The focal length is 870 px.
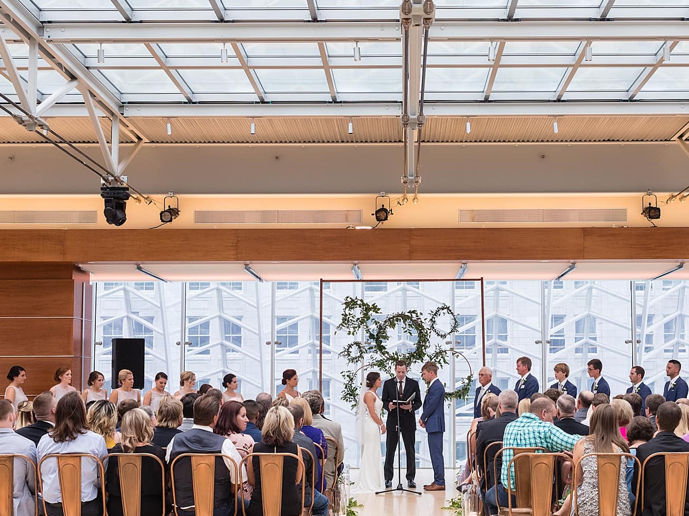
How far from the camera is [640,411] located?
10.0 meters

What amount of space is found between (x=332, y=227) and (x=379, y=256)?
2.61 ft

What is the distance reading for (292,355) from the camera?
15436 millimetres

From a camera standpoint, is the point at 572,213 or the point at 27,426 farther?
the point at 572,213

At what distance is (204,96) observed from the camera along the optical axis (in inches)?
417

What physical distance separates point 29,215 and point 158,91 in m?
3.63

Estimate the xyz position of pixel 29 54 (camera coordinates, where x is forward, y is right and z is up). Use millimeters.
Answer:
(8251, -2876, 1861)

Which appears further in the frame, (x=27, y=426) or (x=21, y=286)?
(x=21, y=286)

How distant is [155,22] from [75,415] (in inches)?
152

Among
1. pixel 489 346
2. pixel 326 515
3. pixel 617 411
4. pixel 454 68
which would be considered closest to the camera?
pixel 617 411

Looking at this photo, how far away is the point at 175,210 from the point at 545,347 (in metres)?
6.70

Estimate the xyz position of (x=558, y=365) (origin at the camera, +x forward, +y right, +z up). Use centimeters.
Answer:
(1104, 275, -139)

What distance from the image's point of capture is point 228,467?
5908 millimetres

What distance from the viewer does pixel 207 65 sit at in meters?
9.20

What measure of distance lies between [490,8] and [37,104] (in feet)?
17.6

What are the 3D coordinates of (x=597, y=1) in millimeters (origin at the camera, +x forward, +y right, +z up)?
(7651, 2234, 2272)

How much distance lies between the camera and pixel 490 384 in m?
11.7

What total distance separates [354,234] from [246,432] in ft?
19.4

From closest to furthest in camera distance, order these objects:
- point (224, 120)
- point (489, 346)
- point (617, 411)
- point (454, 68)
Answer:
point (617, 411)
point (454, 68)
point (224, 120)
point (489, 346)

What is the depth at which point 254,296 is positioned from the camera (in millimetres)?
15616

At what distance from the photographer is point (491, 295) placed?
1495 cm

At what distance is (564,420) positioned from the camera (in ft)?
23.7
